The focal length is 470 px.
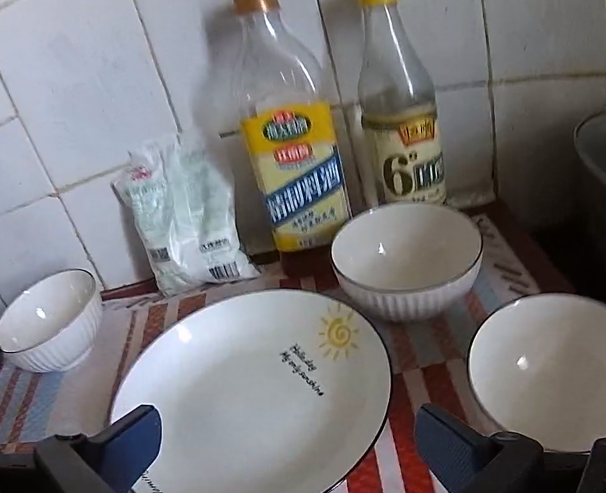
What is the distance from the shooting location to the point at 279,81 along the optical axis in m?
0.353

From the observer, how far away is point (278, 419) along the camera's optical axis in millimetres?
304

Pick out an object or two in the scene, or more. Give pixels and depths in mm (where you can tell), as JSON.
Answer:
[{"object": "counter", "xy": [422, 474]}, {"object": "bottles", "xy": [404, 144], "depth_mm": 357}]

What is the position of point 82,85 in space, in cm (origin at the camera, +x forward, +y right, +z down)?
(37.1, -19.2, -14.9)

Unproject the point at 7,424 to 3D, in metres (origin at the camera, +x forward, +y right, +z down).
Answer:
(0.345, -0.269, 0.155)

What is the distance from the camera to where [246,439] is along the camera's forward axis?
0.963 feet

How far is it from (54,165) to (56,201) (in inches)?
1.61

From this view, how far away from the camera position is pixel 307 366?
337mm

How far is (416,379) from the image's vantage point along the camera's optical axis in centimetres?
30.9

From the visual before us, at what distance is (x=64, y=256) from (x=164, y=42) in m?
0.254

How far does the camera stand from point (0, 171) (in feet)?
1.322

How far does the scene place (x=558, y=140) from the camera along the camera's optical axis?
43.1 cm

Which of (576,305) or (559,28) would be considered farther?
(559,28)

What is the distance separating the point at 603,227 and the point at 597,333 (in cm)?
8.9

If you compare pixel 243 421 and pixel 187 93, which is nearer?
pixel 243 421

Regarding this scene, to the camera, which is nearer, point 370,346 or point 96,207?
point 370,346

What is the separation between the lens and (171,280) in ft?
1.408

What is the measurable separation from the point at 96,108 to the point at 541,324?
15.53 inches
